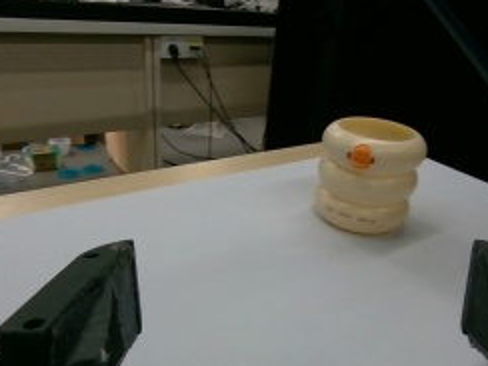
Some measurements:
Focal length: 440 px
Judging by the image, how wide do you think the cream holder at (373, 175) is? Answer in m. Tell me briefly. -> In reality, the cream holder at (373, 175) is 0.098 m wide.
Please report the distance between the lens and the cream holder at (373, 175). Answer in m. Answer in a sentence. -> The picture puts the cream holder at (373, 175) at a depth of 0.417 m.
